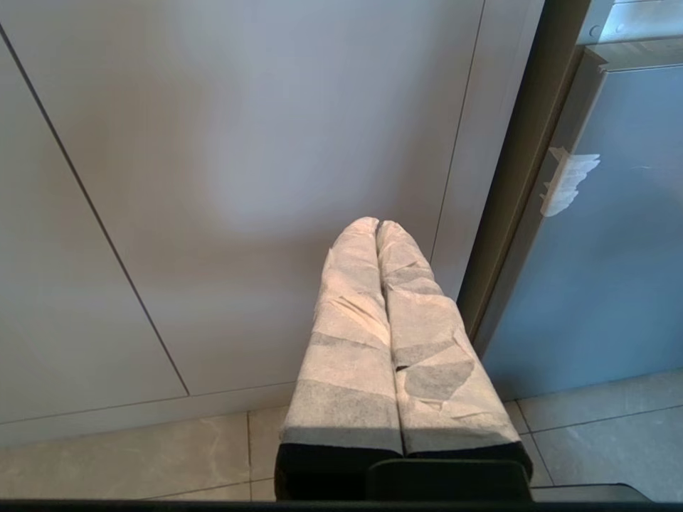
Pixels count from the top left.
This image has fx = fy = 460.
How far away from the viewer does the surface at (484, 33) sit? Tell me briefly.
Depth: 49.7 centimetres.
Work out whether the surface at (79, 302) or the surface at (267, 355) is the more distant one. Answer in a sentence.
I'd go with the surface at (267, 355).
i need the depth for the surface at (3, 281)
Tell me briefly.
Estimated at 60.3 centimetres.
